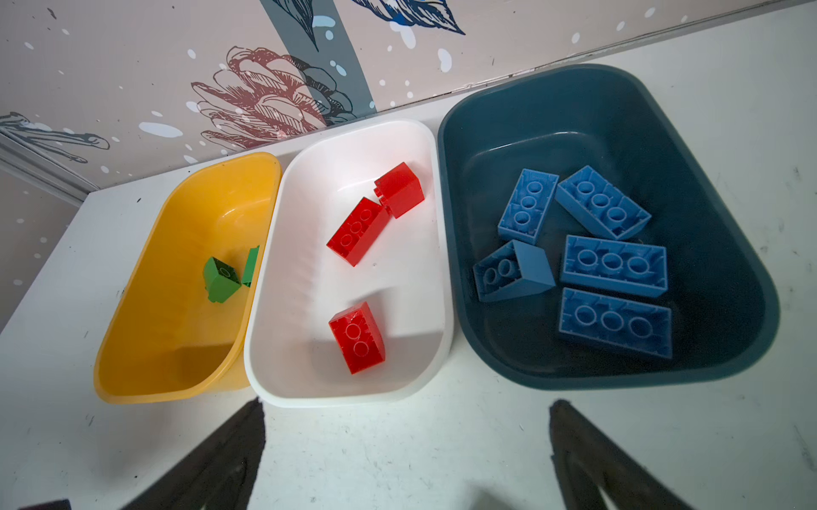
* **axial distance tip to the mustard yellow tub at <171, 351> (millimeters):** 174
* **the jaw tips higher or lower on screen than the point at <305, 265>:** lower
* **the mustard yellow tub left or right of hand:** left
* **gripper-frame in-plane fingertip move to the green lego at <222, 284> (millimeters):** left: 201 / down: 86
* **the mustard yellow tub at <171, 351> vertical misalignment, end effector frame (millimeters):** down: 146
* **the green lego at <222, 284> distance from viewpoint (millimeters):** 316
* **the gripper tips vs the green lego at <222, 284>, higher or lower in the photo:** lower
